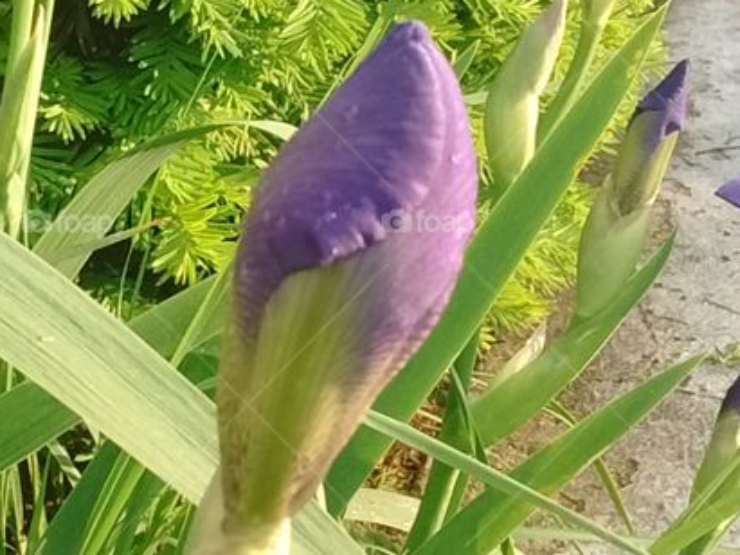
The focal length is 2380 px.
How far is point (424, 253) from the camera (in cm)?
26.5
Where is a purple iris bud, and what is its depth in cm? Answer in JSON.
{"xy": [339, 271], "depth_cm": 26.0}
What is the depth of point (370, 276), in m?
0.261
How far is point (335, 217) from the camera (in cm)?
25.9
